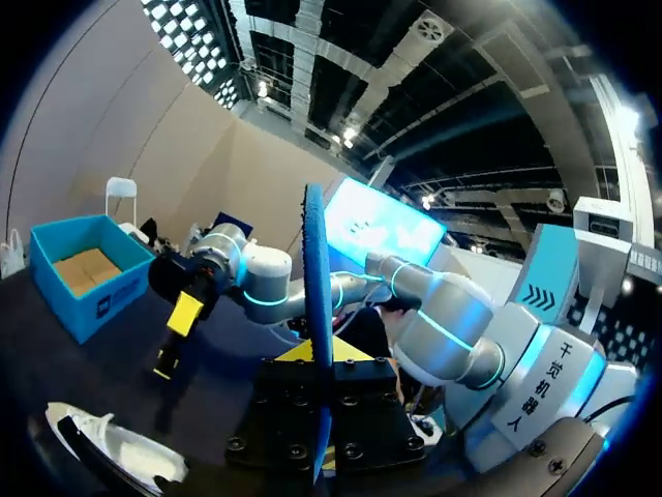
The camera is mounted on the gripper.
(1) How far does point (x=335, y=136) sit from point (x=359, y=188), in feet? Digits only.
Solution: 24.9
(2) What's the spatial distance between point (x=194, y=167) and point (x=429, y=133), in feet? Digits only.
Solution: 20.8
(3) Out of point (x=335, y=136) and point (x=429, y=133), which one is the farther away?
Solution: point (x=335, y=136)
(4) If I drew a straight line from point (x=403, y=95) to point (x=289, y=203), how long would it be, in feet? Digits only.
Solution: 17.7
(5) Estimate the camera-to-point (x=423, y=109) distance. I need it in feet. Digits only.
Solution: 15.9
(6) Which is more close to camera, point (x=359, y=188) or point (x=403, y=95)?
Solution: point (x=359, y=188)
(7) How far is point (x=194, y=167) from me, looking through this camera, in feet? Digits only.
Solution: 6.6
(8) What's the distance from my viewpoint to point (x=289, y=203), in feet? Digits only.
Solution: 7.3
